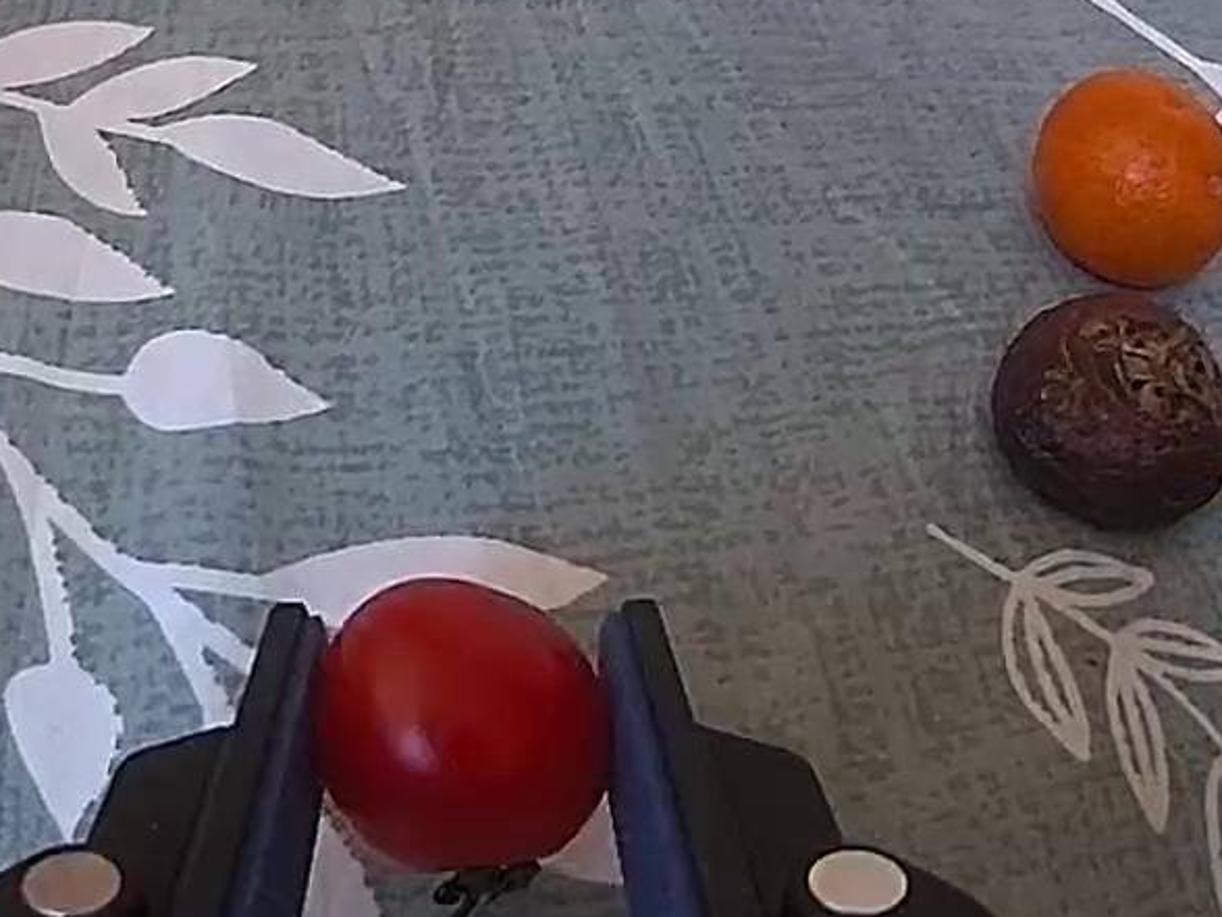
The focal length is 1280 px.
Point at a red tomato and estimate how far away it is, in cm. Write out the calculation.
Position in the image: (462, 724)
Opposite edges: (327, 649), (593, 816)
Apparent size = sqrt((593 - 327)**2 + (816 - 649)**2) = 314 px
Real size ~ 2.8 cm
Distance from the camera = focal length * real size / apparent size = 1280 * 2.8 / 314 = 11.4 cm
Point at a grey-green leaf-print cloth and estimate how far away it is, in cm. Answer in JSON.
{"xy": [65, 25], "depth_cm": 23.8}
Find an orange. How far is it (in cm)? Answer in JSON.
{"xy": [1131, 175], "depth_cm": 19.6}
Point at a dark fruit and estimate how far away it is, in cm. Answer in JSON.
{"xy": [1112, 412], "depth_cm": 16.5}
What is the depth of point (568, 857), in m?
0.135
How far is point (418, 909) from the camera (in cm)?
12.9
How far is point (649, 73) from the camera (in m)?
0.242
